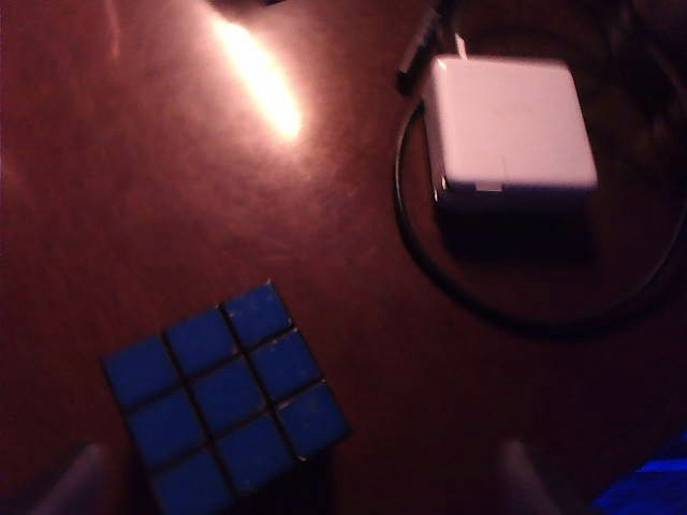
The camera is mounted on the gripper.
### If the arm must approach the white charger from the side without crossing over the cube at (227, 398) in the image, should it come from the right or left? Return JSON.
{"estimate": "right"}

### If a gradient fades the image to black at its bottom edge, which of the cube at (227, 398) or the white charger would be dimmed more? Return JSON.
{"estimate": "the cube"}

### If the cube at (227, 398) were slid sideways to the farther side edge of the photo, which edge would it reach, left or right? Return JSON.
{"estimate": "right"}

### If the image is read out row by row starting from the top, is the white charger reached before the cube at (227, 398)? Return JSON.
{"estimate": "yes"}

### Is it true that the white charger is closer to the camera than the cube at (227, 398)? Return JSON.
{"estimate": "no"}

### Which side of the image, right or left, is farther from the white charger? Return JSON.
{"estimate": "left"}

